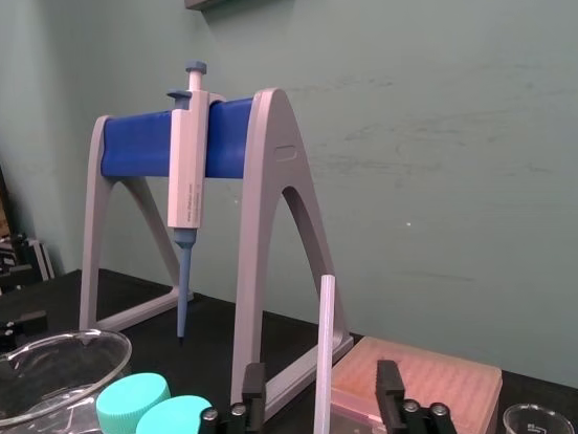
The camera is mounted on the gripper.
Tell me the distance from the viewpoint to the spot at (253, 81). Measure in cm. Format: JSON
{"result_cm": 81.5}

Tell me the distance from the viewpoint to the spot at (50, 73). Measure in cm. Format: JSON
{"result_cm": 125.9}

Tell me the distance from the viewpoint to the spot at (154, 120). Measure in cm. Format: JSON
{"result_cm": 44.1}

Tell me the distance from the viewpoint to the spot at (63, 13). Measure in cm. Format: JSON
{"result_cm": 114.3}

